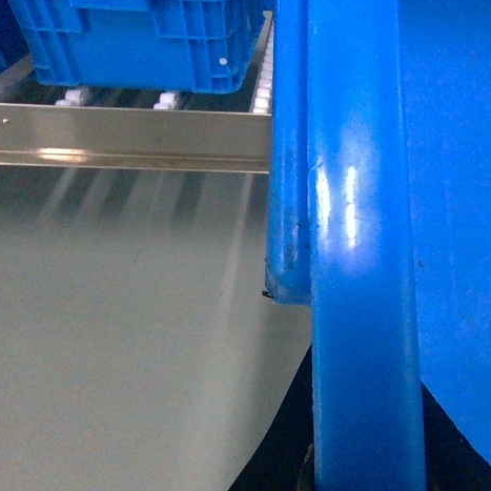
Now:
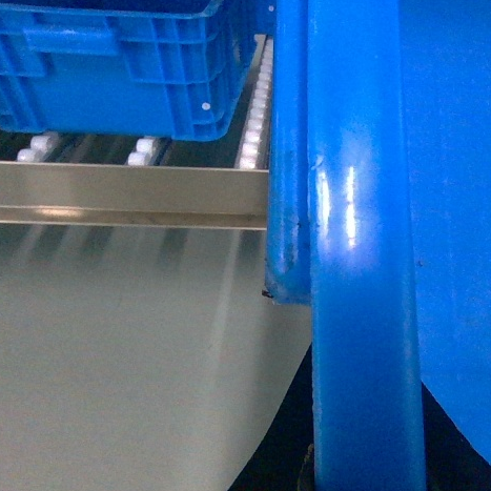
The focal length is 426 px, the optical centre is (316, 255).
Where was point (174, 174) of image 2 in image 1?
[195, 117]
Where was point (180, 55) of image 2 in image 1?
[201, 12]
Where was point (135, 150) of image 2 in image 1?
[158, 102]
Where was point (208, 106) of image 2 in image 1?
[225, 61]
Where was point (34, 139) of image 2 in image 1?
[68, 92]
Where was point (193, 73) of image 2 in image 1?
[213, 29]
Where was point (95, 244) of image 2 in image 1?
[115, 203]
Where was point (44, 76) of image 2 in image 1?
[80, 31]
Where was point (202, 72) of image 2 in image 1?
[220, 28]
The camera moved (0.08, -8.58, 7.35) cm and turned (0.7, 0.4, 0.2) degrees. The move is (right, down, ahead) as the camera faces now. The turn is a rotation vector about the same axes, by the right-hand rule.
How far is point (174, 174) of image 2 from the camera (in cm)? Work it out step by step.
In image 1: (195, 117)
Lens distortion: small
Corrected for the turn = (195, 117) rotated by (-0.7, -0.4, -0.2) degrees = (192, 123)
Parallax in y = 123 − 174 = -51 px
Pixels from centre = 123 − 255 = -132 px
Depth = (focal length × move down − pixels from centre × move ahead) / parallax = (426 × (-8.58) − (-132) × 7.35) / (-51) = (-3655.08 − (-970.2)) / (-51) = -2684.88 / (-51) = 52.6 cm
